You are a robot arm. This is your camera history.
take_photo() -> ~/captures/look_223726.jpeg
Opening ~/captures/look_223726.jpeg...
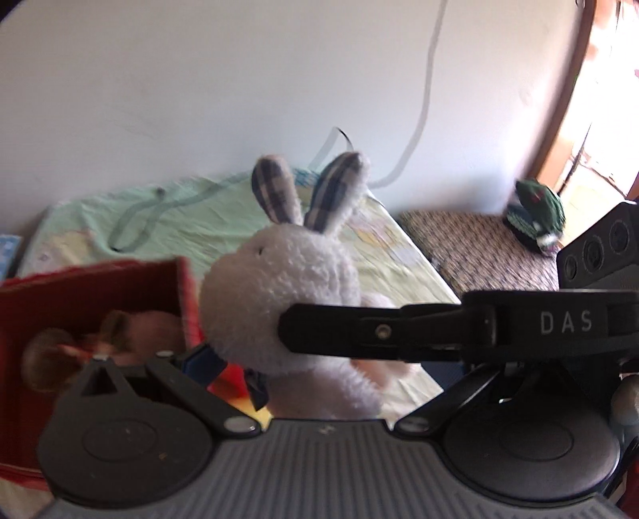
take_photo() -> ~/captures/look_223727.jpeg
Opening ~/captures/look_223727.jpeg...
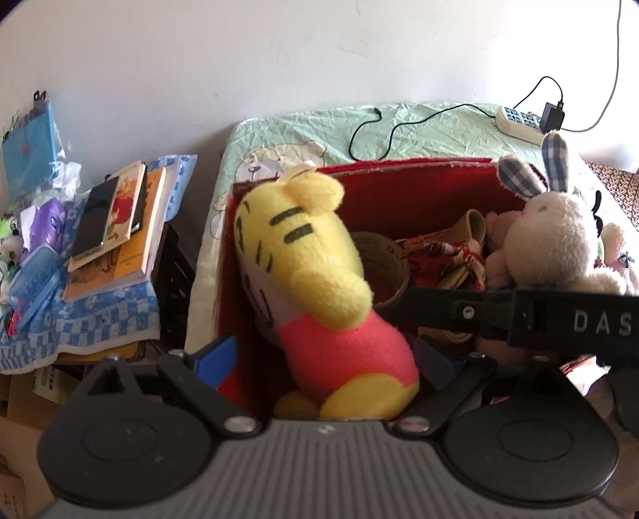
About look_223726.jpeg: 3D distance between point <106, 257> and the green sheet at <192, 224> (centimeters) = 16.7
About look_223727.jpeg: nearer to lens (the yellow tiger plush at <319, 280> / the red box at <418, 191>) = yellow tiger plush
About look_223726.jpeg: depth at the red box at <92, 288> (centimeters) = 21.8
